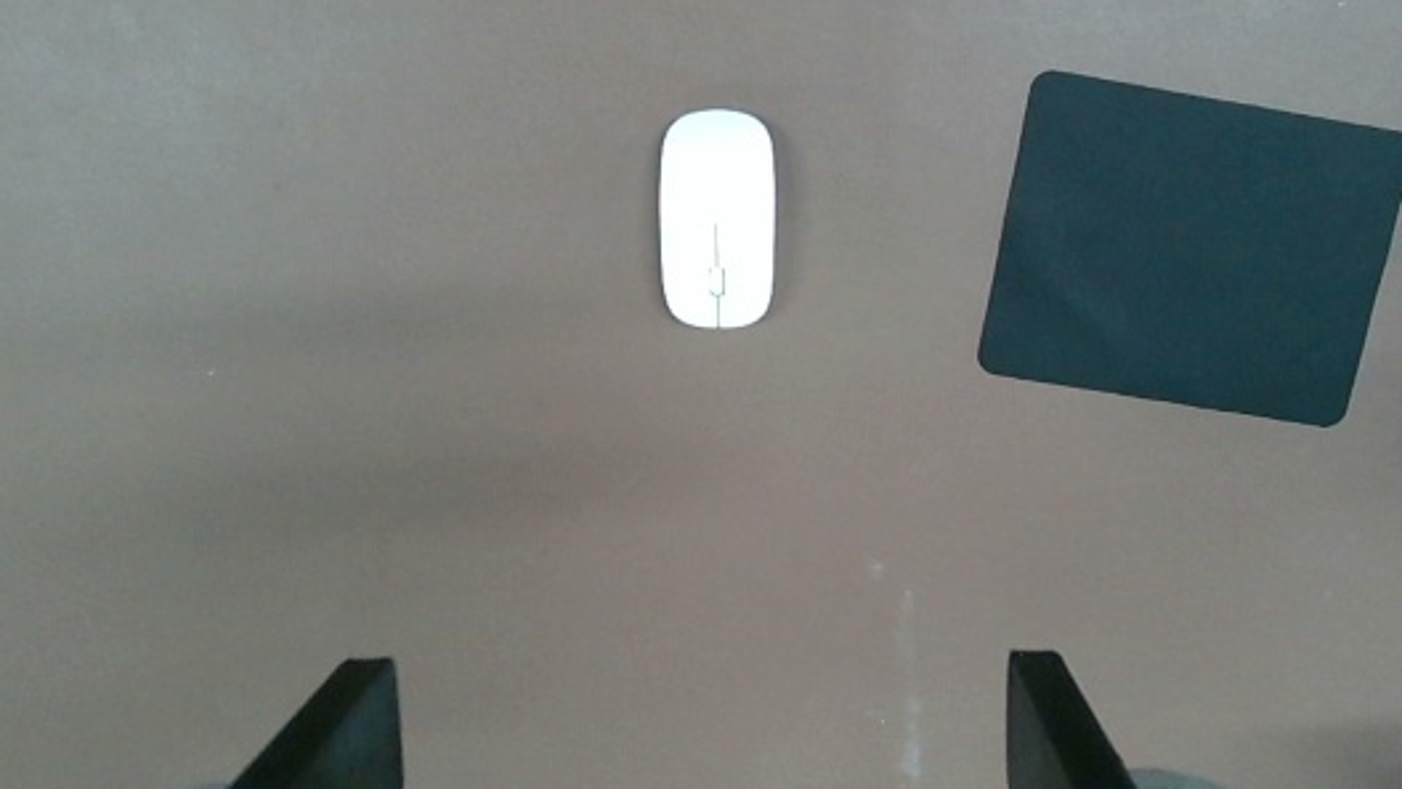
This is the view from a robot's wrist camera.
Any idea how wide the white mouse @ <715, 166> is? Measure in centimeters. about 5.8 cm
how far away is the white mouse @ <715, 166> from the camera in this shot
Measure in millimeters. about 523 mm
